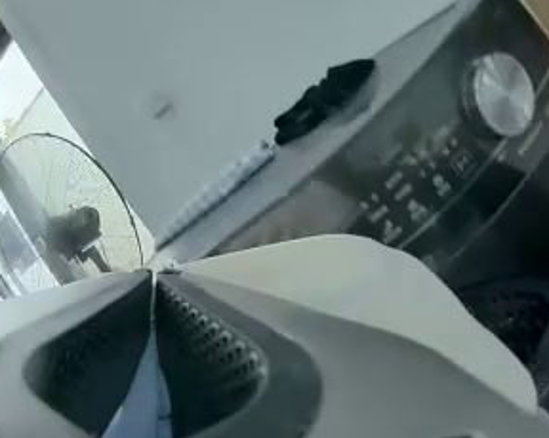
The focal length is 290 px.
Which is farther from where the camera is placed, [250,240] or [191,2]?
[191,2]

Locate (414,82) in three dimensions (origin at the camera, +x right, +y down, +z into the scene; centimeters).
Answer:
(12.1, -10.1, 22.6)

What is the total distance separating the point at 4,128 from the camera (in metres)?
1.269

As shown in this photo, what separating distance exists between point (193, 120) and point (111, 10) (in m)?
0.586

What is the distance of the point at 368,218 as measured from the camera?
0.256m

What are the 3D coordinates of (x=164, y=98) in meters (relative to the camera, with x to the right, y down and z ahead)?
(-0.382, -0.433, 0.930)

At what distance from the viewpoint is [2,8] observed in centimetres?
72.0

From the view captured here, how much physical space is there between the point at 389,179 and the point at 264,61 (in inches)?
32.40

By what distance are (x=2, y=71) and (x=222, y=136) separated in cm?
167.8

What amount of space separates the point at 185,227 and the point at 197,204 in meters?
0.049

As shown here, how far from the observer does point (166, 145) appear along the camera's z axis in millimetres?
994

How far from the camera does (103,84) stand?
90.1 centimetres

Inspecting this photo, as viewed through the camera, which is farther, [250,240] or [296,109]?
[296,109]

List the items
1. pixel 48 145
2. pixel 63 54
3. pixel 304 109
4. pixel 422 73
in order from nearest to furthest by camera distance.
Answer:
pixel 422 73
pixel 304 109
pixel 48 145
pixel 63 54

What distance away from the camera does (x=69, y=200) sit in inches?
34.11

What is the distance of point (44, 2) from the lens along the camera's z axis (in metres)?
0.743

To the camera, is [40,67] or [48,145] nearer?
[48,145]

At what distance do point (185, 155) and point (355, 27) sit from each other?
2.460 ft

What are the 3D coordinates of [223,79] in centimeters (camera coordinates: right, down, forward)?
(-15.3, -47.8, 91.4)

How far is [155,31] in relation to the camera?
2.749 feet

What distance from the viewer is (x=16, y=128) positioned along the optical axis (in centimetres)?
127.1

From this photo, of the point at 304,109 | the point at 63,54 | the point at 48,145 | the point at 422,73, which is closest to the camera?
the point at 422,73

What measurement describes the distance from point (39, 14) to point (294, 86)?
3.956 feet
